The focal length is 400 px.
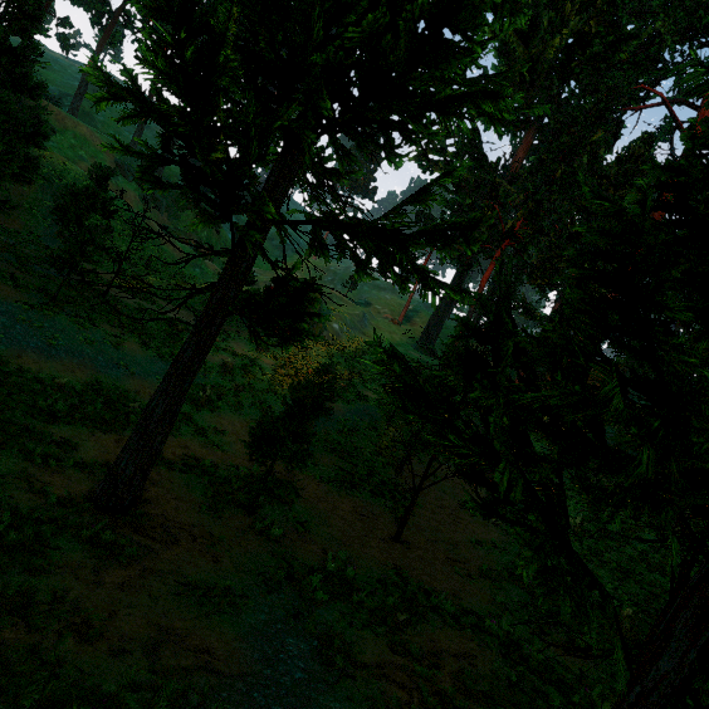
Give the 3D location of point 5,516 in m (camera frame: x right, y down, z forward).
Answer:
(-5.12, 2.38, 5.89)

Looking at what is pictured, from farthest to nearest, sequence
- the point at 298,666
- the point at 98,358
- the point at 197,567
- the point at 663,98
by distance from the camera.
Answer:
1. the point at 663,98
2. the point at 98,358
3. the point at 197,567
4. the point at 298,666

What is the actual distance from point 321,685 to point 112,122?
77621 mm

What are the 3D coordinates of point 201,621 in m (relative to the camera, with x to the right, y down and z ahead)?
(-2.16, 3.79, 5.62)

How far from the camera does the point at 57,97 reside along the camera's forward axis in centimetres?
5616

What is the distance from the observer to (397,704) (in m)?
5.13

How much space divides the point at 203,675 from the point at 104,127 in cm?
7403

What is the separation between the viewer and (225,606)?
6121 millimetres

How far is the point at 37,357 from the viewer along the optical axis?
1331cm

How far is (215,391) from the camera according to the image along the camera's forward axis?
17867 mm

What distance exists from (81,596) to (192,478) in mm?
5640

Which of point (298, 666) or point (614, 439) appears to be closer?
point (614, 439)

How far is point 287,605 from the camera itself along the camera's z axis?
6928 millimetres

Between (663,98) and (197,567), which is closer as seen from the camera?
(197,567)

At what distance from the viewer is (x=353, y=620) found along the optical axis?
7064 mm

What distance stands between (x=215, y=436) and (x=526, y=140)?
46609 millimetres

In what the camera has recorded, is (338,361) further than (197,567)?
Yes

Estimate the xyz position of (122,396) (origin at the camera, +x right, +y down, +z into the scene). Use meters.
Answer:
(-8.06, 1.48, 14.02)

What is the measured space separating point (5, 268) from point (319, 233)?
53.6 ft

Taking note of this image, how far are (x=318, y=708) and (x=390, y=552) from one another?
6514 mm

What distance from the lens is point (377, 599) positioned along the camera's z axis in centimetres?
830

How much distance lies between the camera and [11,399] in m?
10.5

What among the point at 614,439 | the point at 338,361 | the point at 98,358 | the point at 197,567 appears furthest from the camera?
the point at 338,361
